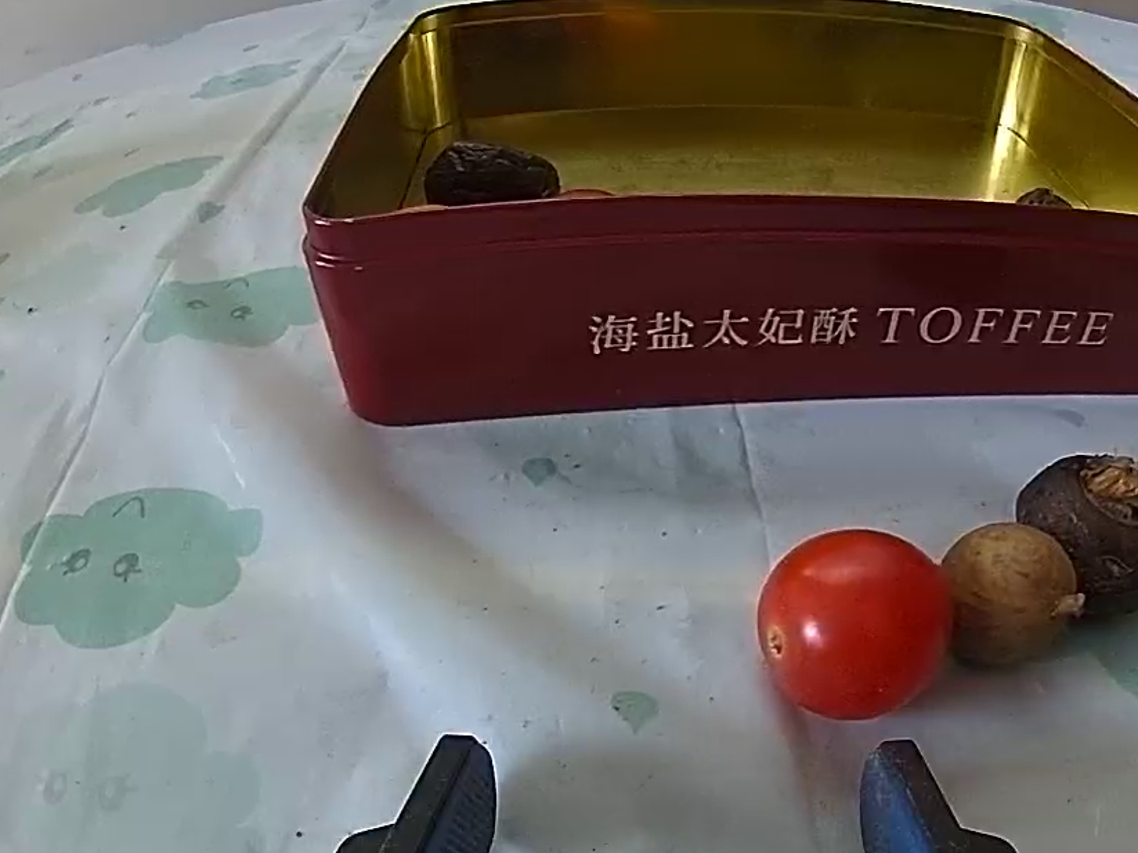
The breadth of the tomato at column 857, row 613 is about 3.1 centimetres.
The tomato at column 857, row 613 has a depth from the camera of 12.6 centimetres.
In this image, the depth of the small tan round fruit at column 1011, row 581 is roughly 13.3 centimetres.
